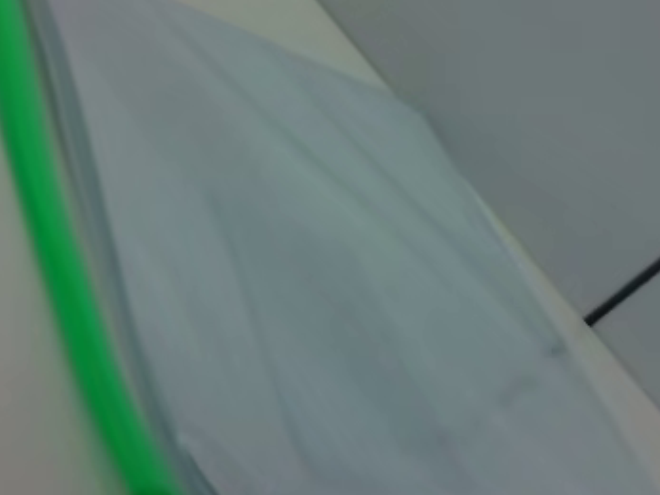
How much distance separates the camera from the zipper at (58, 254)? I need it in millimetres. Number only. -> 253
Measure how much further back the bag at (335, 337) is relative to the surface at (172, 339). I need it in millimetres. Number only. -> 52
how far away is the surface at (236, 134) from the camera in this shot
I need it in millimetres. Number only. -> 354
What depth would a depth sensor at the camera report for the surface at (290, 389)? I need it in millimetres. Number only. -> 280
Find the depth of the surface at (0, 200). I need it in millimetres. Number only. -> 252
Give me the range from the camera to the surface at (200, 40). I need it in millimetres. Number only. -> 385
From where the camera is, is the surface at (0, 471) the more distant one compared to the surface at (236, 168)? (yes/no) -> no
